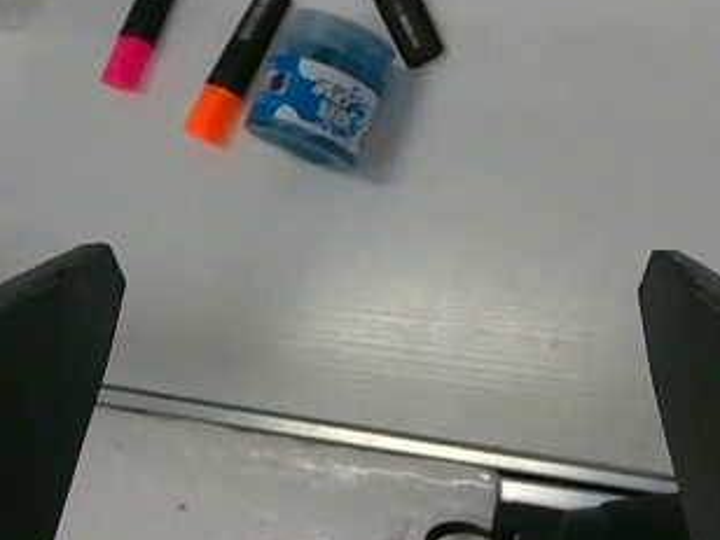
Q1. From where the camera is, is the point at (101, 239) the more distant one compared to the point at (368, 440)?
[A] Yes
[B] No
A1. [A]

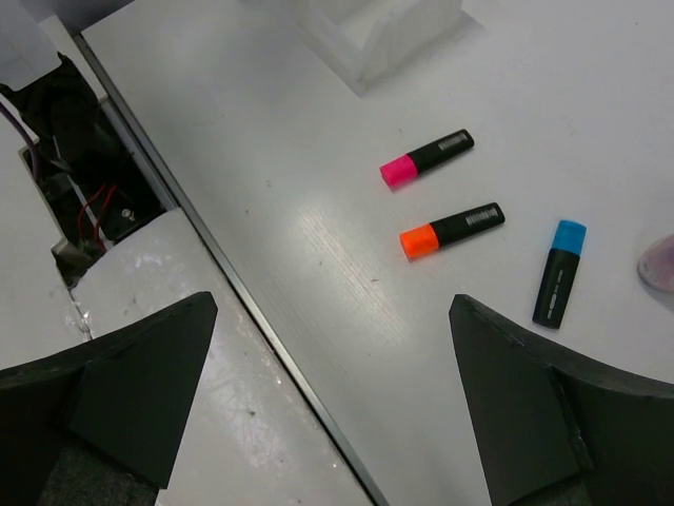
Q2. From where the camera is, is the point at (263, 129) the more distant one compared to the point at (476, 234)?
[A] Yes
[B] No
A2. [A]

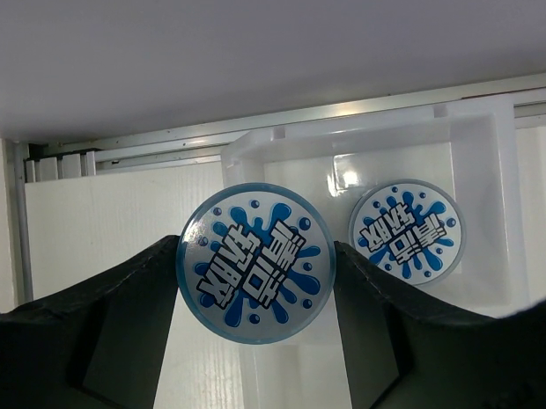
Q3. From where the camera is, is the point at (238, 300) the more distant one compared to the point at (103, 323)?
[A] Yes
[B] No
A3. [A]

